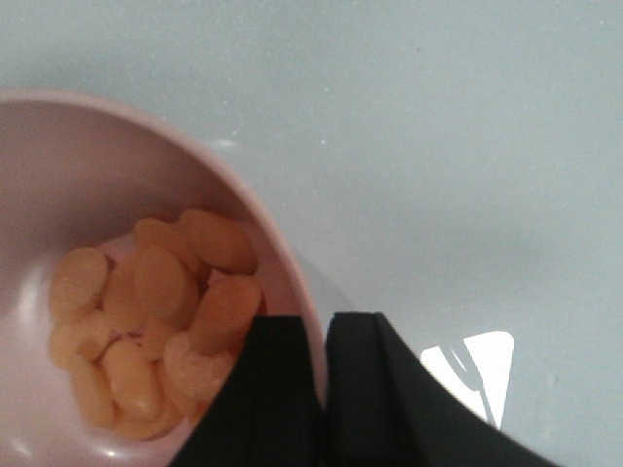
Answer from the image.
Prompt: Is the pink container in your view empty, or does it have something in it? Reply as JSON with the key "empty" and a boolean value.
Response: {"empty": false}

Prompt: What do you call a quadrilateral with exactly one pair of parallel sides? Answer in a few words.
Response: A trapezoid (or trapezium)

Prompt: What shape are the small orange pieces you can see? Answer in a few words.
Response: Rounded ovals, like beans

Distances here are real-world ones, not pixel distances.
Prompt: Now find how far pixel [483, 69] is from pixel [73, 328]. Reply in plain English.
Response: It's about 5.9 in.

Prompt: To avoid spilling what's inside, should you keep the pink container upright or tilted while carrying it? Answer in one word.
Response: Upright

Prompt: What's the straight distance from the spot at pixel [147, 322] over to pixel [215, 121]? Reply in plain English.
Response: The distance is about 2.7 in.

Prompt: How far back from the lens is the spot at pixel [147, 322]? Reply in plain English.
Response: 5.7 in.

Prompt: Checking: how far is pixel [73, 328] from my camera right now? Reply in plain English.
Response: Approximately 5.9 in.

